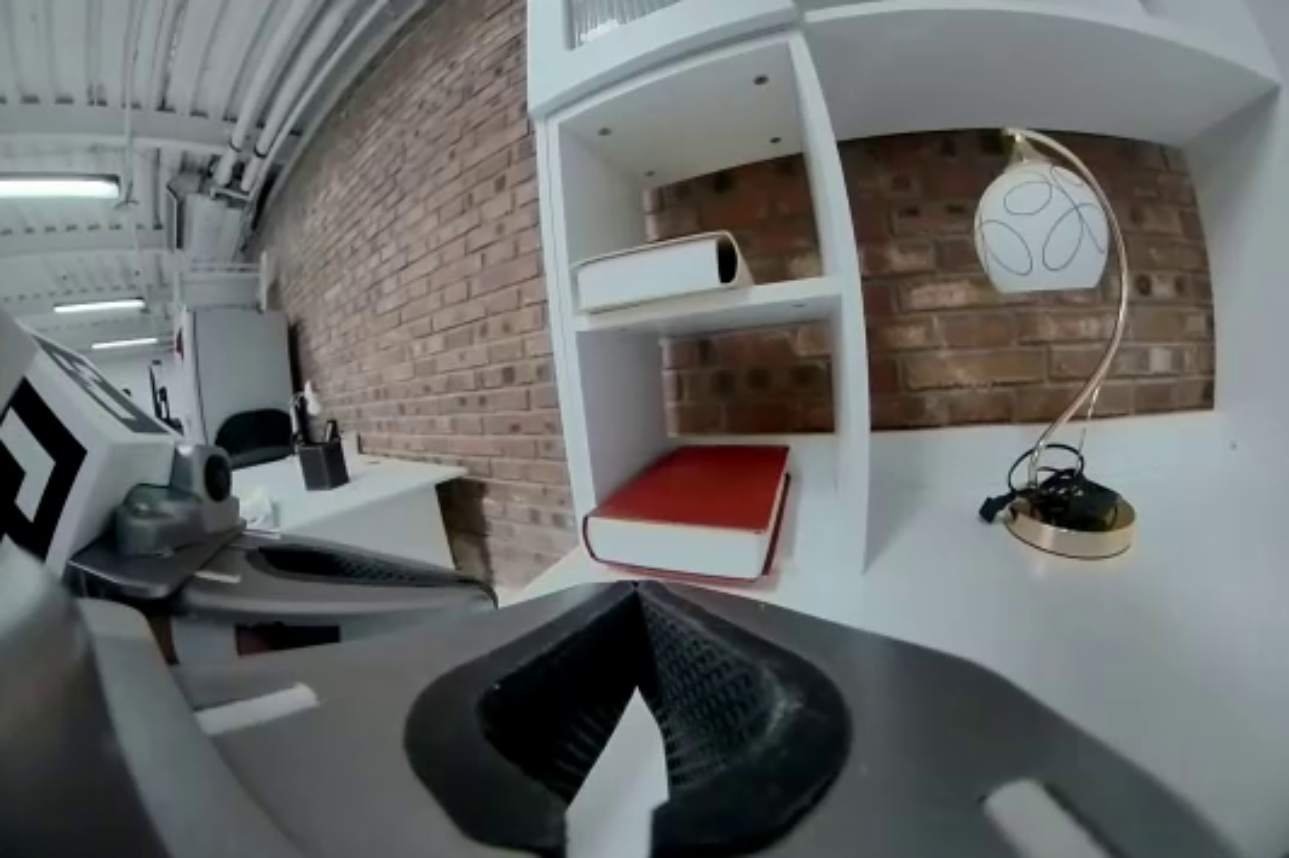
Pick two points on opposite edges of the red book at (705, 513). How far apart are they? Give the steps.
Actual size ≈ 17.3 cm
Edges: (591, 513), (779, 513)
Apparent size = 779 − 591 = 188 px
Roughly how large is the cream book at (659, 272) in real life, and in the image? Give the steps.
Actual size ≈ 15.7 cm
Edges: (577, 287), (743, 257)
Apparent size = √((743 − 577)² + (287 − 257)²) = 169 px
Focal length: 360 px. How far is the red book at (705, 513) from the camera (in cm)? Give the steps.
Distance from the camera = focal length × actual size ÷ apparent size = 360 × 17.3 ÷ 188 = 33.1 cm
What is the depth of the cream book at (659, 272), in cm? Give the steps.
Distance from the camera = focal length × actual size ÷ apparent size = 360 × 15.7 ÷ 169 = 33.4 cm
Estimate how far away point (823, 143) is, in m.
0.250
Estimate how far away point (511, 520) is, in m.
0.908
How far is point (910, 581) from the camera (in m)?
0.250
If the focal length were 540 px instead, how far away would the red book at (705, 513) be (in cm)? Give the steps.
Distance from the camera = focal length × actual size ÷ apparent size = 540 × 17.3 ÷ 188 = 49.7 cm
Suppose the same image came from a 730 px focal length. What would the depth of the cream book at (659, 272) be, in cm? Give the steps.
Distance from the camera = focal length × actual size ÷ apparent size = 730 × 15.7 ÷ 169 = 67.8 cm
